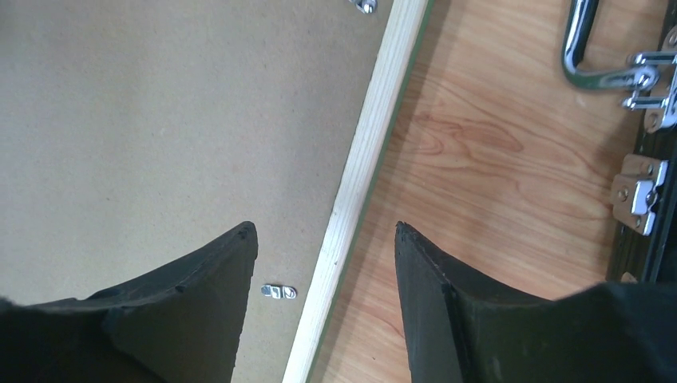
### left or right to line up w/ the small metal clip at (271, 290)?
left

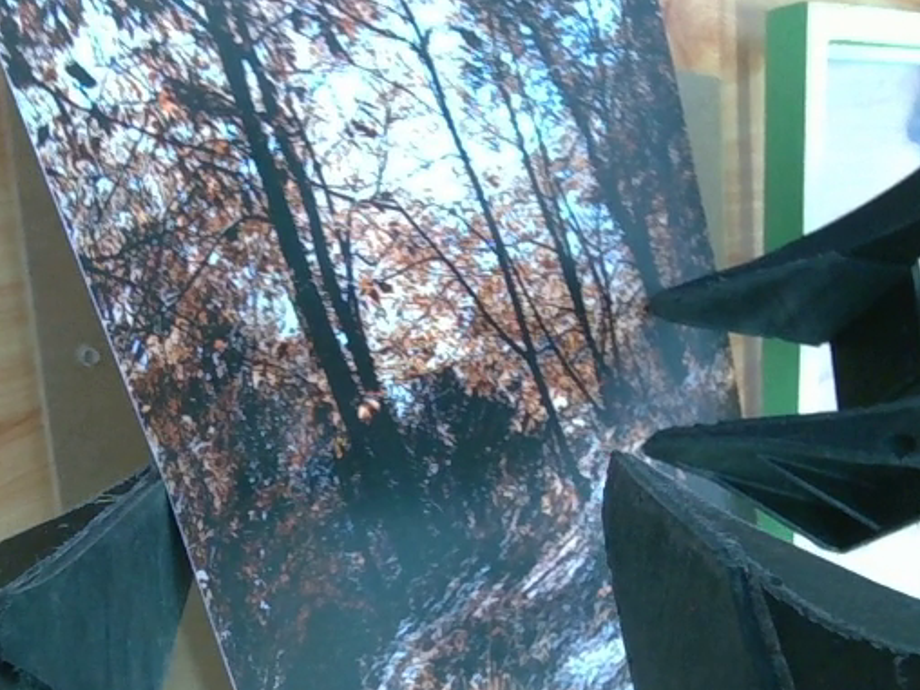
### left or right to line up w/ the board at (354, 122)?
left

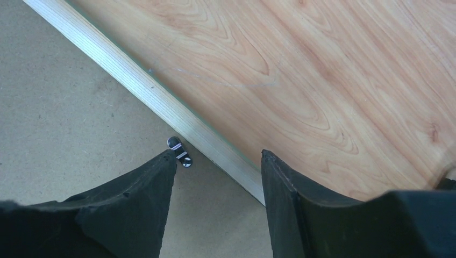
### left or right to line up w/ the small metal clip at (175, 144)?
left

